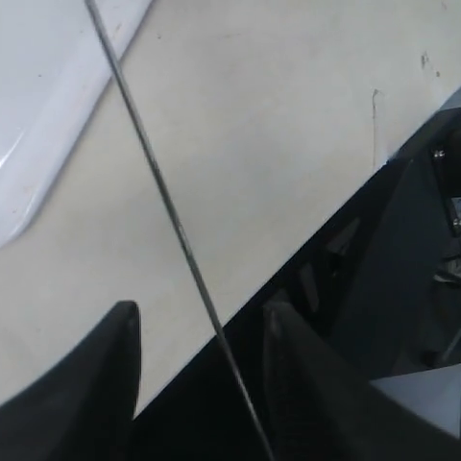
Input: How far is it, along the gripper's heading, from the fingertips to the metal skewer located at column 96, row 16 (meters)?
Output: Something like 0.161 meters.
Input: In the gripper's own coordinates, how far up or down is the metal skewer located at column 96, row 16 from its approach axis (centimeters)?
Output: You'd move 7.8 centimeters up.
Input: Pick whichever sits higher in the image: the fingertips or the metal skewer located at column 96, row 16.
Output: The metal skewer located at column 96, row 16 is higher in the image.
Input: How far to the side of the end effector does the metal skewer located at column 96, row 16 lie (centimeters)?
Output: Best guess: 5.5 centimeters left.
